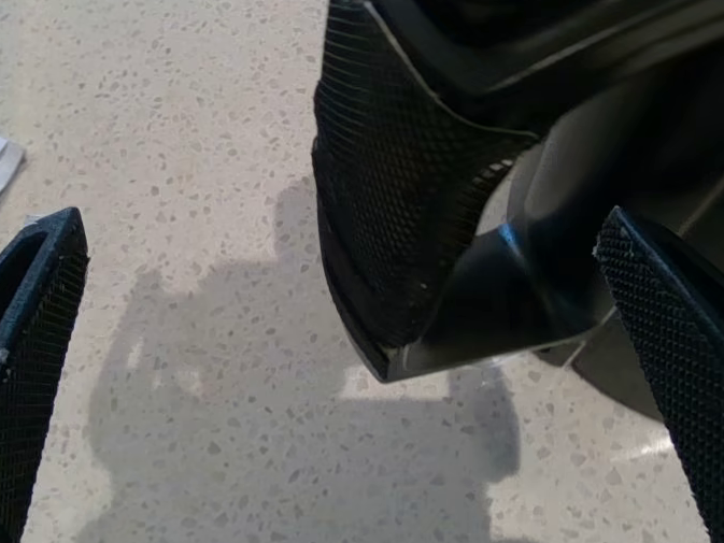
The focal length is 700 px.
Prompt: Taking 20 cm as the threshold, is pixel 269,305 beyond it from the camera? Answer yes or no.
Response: yes

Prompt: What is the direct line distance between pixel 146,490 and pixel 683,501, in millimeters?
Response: 177 mm

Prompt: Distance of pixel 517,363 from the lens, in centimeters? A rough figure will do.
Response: 25 cm

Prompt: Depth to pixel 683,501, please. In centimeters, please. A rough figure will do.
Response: 23 cm

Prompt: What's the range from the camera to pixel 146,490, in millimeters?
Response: 245 mm

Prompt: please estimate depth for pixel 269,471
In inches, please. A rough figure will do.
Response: 10 in

